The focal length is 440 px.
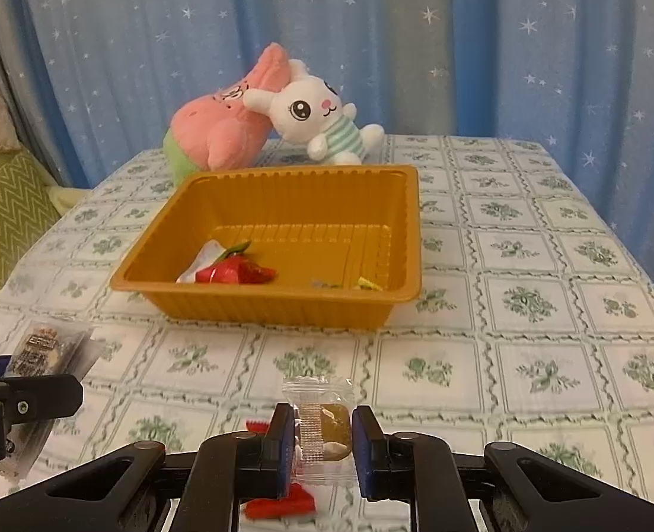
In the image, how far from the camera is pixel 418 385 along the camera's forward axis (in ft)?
1.055

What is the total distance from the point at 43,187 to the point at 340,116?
3.608 ft

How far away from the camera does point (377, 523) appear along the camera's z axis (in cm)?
23.7

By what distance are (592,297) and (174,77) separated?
38.66 inches

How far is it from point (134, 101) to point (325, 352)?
1.014m

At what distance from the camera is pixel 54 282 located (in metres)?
0.482

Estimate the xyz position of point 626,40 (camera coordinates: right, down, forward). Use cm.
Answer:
(53.9, -42.7, 59.3)

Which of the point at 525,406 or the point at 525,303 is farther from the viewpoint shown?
the point at 525,303

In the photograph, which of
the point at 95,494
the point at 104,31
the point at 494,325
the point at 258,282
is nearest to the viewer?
the point at 95,494

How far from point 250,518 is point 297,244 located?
30.2 centimetres

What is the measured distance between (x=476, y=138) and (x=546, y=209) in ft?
0.896

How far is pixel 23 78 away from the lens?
3.570ft

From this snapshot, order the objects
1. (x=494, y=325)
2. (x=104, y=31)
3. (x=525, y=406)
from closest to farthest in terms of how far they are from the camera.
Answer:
(x=525, y=406) < (x=494, y=325) < (x=104, y=31)

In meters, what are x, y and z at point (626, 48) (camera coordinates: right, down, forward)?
(0.542, -0.414, 0.602)

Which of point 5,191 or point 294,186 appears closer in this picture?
point 294,186

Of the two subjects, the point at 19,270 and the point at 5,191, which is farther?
the point at 5,191

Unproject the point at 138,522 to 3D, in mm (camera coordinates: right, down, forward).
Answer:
(-34, 44, 64)

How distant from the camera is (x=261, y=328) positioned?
390 mm

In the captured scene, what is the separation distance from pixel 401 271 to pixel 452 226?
0.161 m

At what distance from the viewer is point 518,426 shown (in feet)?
0.926

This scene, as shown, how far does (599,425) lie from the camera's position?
269mm

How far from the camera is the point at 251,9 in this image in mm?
866

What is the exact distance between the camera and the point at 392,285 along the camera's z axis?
39.7cm
